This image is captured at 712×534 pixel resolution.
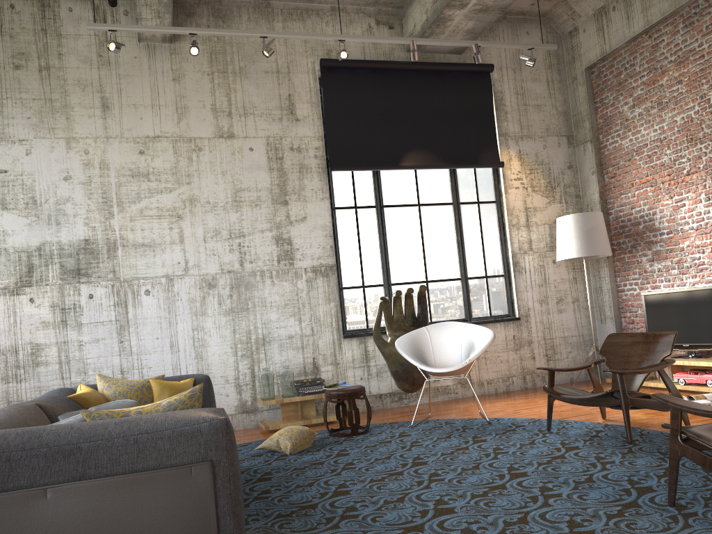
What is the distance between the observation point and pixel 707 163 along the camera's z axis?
695cm

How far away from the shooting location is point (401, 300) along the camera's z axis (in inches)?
295

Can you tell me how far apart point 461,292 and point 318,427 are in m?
2.81

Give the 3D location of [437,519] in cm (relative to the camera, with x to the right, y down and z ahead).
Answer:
(45, 128, 340)

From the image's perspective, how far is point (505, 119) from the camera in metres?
8.65

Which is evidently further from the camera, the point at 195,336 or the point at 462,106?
the point at 462,106

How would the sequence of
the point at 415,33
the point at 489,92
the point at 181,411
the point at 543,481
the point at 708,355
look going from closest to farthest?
the point at 181,411 → the point at 543,481 → the point at 708,355 → the point at 415,33 → the point at 489,92

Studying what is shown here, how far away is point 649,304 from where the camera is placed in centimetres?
747

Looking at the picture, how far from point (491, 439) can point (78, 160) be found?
17.7 ft

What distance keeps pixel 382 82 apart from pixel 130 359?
4.69 m

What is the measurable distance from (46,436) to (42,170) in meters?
5.50

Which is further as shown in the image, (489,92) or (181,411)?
(489,92)

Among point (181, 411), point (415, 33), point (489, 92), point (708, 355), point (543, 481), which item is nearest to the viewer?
point (181, 411)

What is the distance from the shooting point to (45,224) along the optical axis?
684cm

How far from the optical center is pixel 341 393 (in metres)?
6.13

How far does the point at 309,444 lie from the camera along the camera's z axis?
18.9 feet

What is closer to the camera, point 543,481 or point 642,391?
point 543,481

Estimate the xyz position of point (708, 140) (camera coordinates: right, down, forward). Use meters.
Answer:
(3.95, -1.64, 6.92)

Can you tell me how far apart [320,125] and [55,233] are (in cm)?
340

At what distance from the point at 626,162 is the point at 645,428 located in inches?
167

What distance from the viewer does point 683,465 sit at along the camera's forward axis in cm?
397

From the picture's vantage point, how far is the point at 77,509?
85.3 inches

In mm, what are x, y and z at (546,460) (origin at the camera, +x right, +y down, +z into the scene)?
(1373, 1250, 4432)
